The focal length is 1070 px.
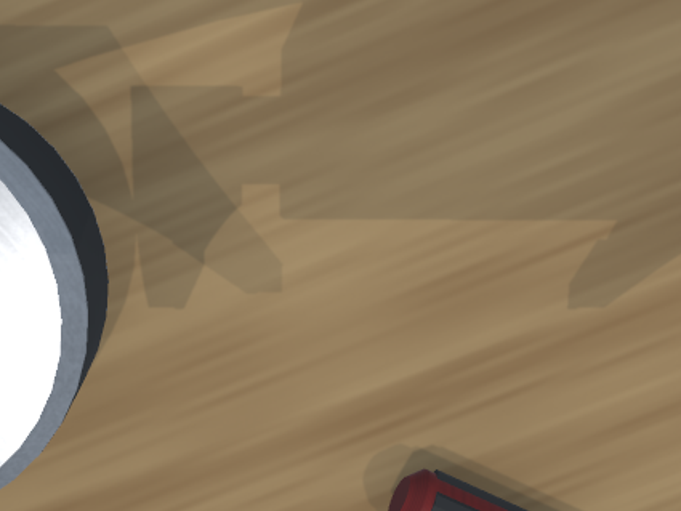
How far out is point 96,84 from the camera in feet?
0.709

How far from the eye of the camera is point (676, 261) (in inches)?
9.15

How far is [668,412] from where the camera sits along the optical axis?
23.9cm

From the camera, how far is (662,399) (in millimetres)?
239

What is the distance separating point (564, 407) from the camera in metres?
0.238

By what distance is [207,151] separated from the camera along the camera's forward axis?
22.1cm

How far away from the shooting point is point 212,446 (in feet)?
0.768

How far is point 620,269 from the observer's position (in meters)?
0.232

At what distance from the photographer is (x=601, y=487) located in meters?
0.242

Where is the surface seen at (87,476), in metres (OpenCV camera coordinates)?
(-0.056, 0.049, 0.234)
